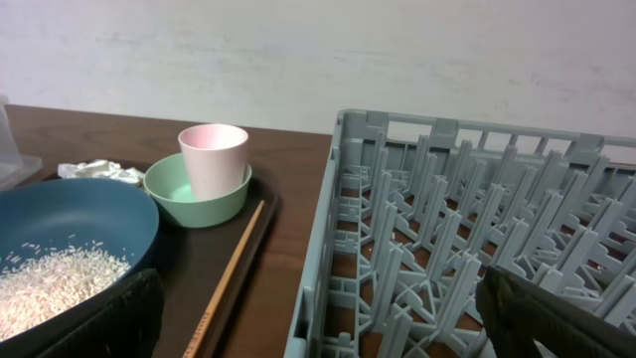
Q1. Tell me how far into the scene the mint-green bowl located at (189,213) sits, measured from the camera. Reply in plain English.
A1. The camera sees the mint-green bowl located at (189,213) at a depth of 33.3 cm.

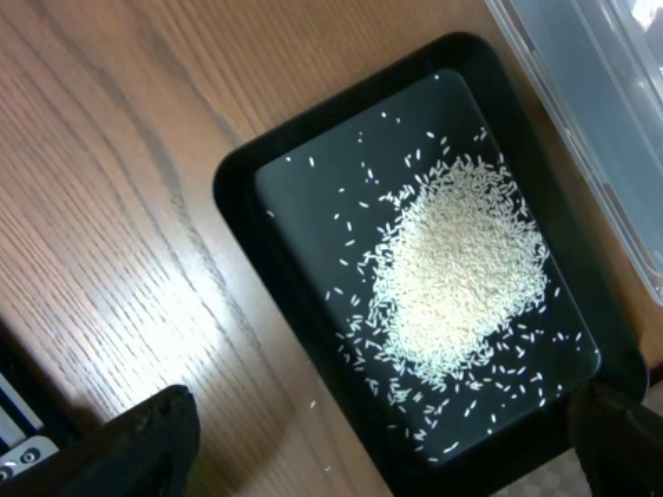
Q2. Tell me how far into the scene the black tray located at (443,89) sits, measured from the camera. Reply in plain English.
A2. The camera sees the black tray located at (443,89) at a depth of 29.8 cm.

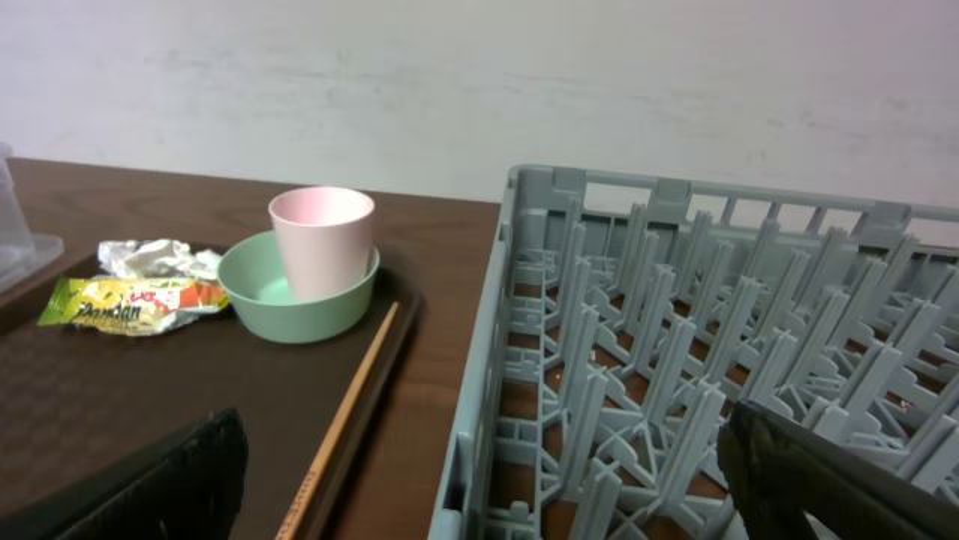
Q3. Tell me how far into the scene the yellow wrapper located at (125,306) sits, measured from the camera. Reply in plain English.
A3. The camera sees the yellow wrapper located at (125,306) at a depth of 35.7 cm.

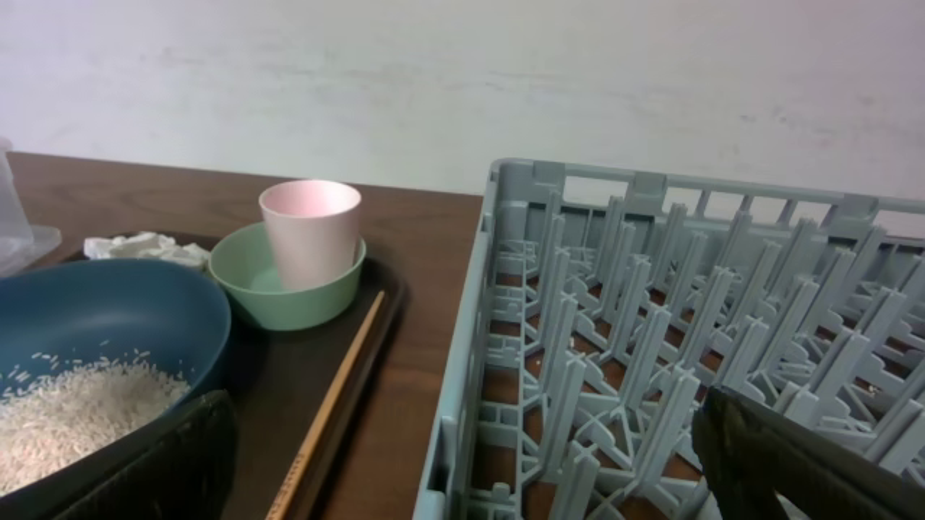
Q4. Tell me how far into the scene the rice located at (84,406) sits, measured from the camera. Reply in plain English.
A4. The camera sees the rice located at (84,406) at a depth of 27.7 cm.

